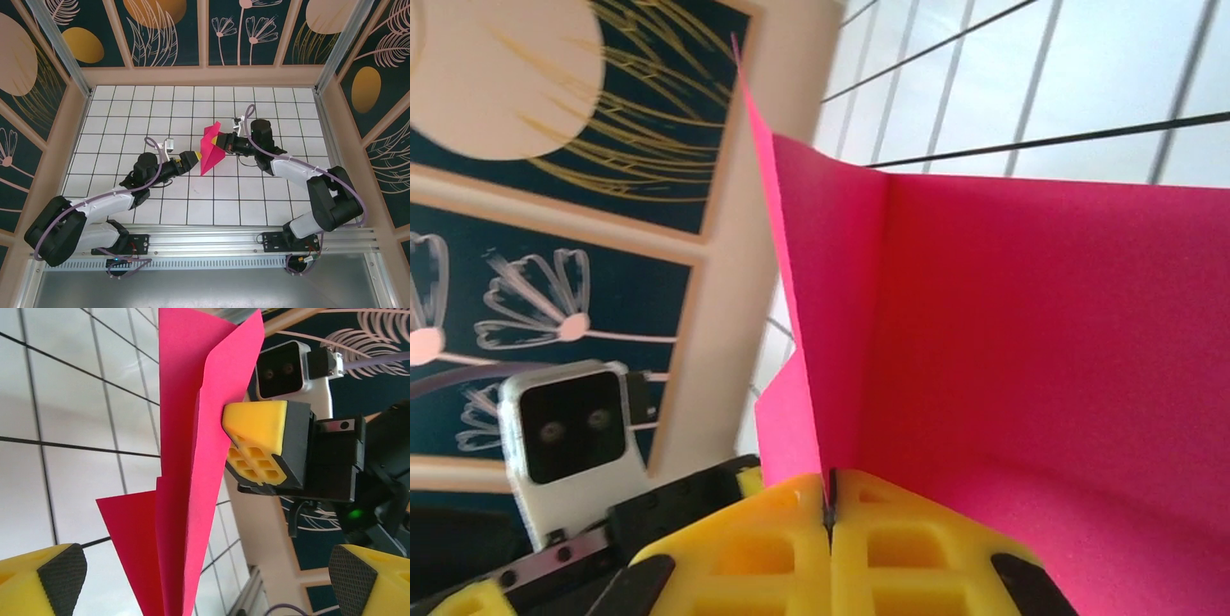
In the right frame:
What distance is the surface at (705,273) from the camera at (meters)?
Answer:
Roughly 0.71 meters.
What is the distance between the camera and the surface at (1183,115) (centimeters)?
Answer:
Roughly 22 centimeters.
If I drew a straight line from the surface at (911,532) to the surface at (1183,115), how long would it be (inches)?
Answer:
Roughly 10 inches.
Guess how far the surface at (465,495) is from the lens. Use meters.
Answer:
Roughly 0.64 meters.
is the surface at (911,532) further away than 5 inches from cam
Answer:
Nope.
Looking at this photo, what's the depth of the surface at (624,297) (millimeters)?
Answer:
Roughly 676 millimeters.
